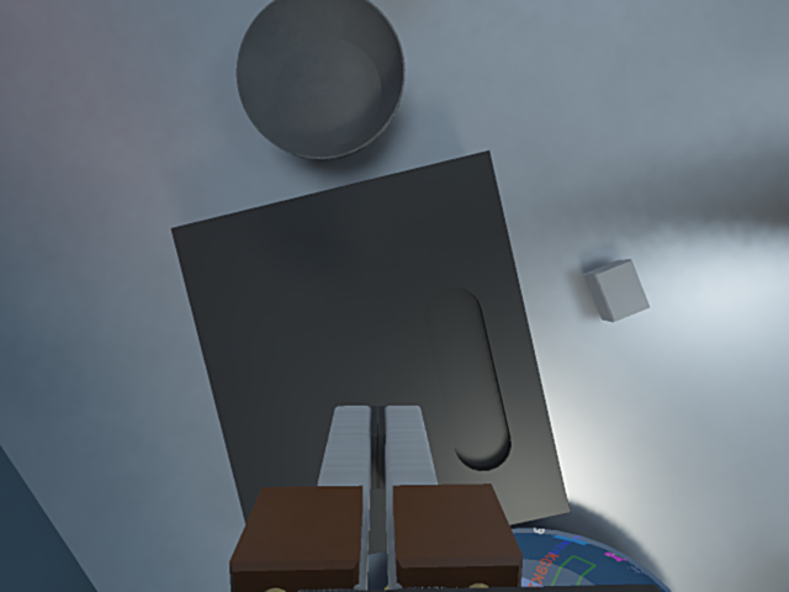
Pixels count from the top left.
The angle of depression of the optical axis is 87 deg.
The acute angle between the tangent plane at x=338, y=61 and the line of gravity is 90 deg.
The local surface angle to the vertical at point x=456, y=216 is 90 deg.
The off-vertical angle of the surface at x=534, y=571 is 90 deg.
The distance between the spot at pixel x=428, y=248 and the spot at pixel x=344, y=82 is 13.9 centimeters.
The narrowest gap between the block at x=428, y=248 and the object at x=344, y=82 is 2.4 centimeters.
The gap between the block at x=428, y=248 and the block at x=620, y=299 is 5.8 centimeters.
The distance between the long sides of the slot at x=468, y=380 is 3.2 centimeters.
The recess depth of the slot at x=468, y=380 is 0.7 centimeters.
